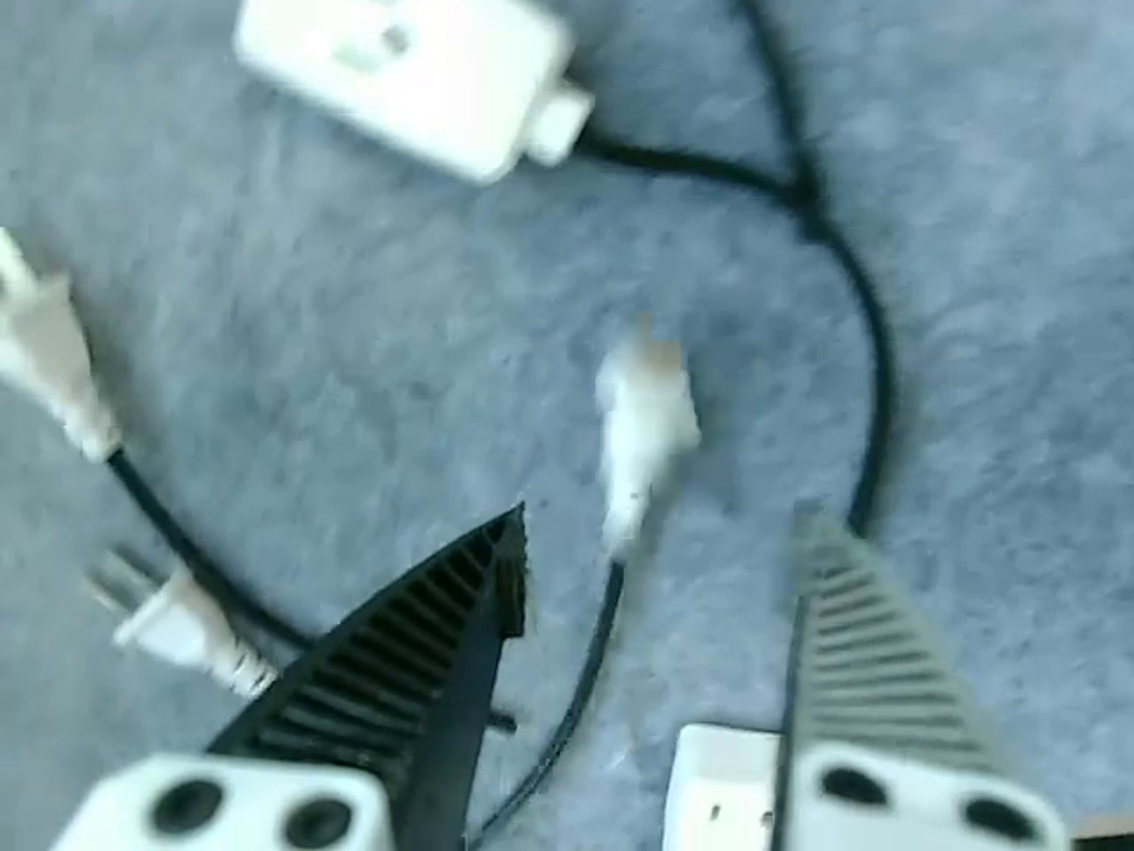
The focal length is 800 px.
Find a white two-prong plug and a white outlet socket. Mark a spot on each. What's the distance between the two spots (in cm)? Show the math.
White two-prong plug: pixel (642, 428), depth ≈ 17.9 cm
White outlet socket: pixel (410, 61), depth ≈ 15.0 cm
Gap in the image plane ≈ 8.2 cm
Depth gap = 17.9 - 15.0 = 2.9 cm
Distance = sqrt(gap in the image plane^2 + depth gap^2) = sqrt(8.2^2 + 2.9^2) = 8.7 cm
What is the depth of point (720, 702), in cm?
20.2
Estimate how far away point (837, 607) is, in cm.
10.3
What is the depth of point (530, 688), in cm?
20.7
